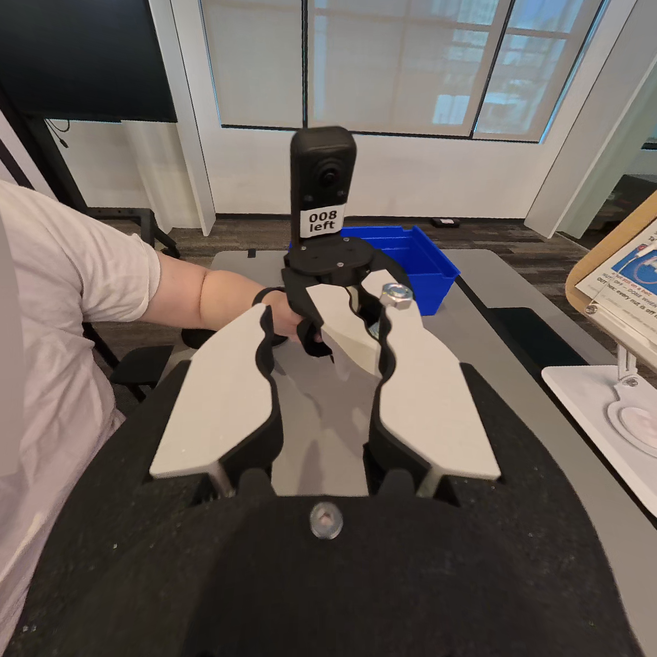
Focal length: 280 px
the surface at 100,130 camera distance: 2.1 metres
depth of the surface at 225,120: 2.3 metres
the surface at 385,59 z-depth: 2.2 metres
camera-nearest of the surface at 638,41 and the bolt seen at 396,297: the bolt seen at 396,297
the surface at 68,65 camera distance: 1.1 metres
viewer distance to the surface at 423,243: 0.6 metres
